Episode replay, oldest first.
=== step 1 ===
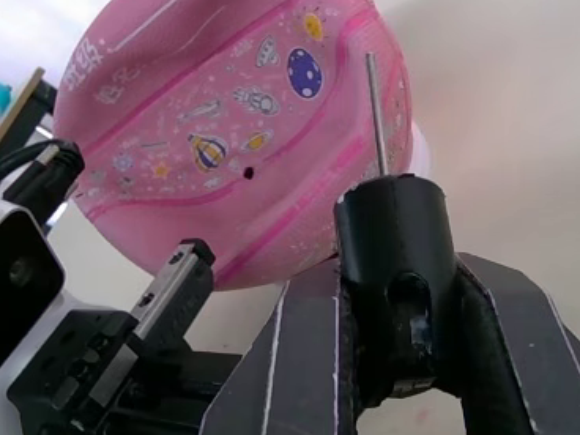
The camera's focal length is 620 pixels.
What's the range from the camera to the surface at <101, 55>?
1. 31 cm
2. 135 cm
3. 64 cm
1. 31 cm
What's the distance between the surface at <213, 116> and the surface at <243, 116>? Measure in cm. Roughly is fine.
2 cm
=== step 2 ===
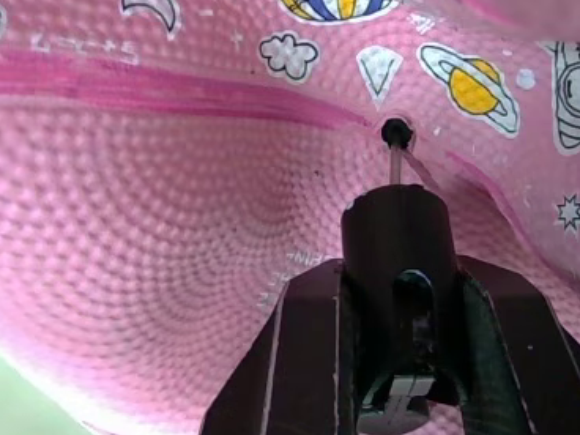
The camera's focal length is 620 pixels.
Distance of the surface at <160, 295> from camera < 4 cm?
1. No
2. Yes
1. No
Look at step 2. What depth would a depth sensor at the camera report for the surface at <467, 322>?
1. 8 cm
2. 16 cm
1. 8 cm
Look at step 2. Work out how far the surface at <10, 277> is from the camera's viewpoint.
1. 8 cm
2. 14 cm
1. 8 cm
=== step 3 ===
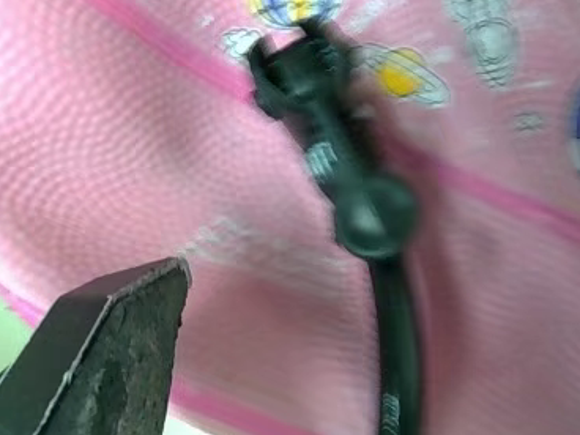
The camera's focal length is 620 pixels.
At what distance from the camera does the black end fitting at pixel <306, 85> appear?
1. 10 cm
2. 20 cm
1. 10 cm
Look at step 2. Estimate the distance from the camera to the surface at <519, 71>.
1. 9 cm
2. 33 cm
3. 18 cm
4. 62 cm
1. 9 cm
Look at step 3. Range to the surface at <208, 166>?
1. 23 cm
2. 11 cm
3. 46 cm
2. 11 cm
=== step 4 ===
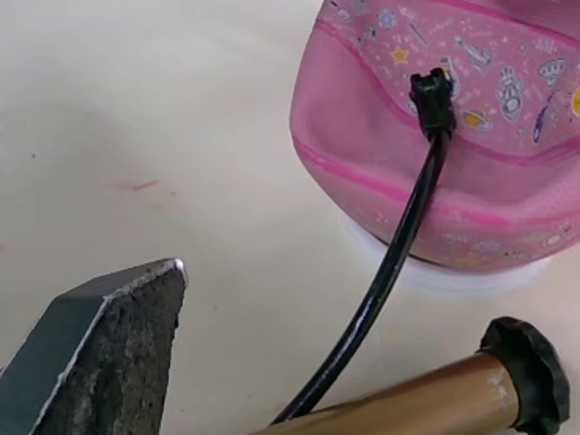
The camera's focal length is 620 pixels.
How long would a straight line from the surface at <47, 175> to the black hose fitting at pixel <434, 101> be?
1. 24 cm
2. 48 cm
1. 24 cm
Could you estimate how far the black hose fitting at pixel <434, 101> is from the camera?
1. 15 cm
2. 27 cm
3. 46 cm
2. 27 cm
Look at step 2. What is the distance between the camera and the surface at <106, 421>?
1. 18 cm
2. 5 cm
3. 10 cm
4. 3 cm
3. 10 cm
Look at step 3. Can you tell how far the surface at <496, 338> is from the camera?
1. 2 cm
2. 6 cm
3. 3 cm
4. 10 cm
4. 10 cm
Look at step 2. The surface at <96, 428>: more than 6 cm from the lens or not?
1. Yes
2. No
1. Yes
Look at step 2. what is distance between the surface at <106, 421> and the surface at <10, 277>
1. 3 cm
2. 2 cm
1. 3 cm
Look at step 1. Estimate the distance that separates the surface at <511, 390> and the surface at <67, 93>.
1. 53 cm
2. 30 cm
2. 30 cm
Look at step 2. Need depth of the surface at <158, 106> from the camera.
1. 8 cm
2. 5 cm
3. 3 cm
1. 8 cm
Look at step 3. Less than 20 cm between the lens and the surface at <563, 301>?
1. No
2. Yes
2. Yes
